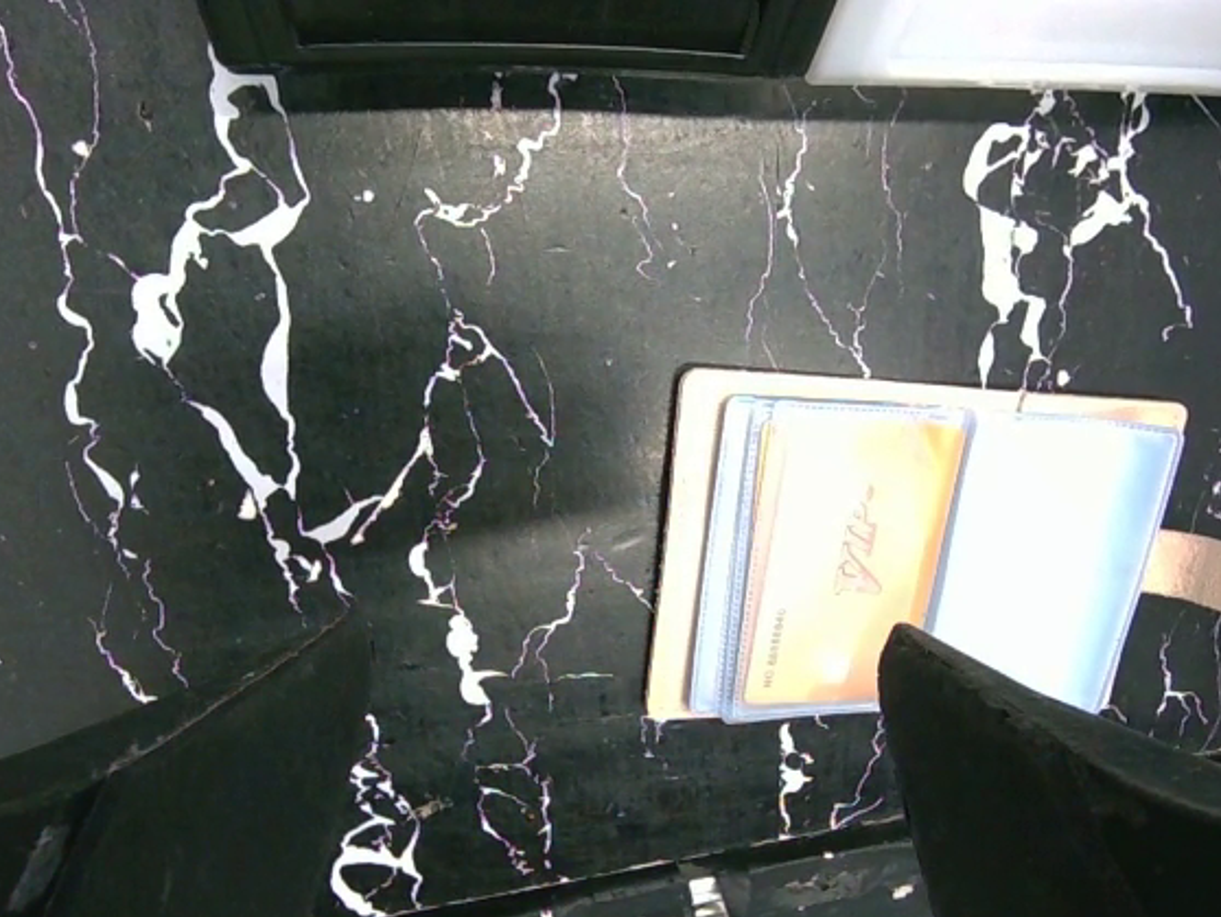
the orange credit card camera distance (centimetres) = 24
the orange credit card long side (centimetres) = 9
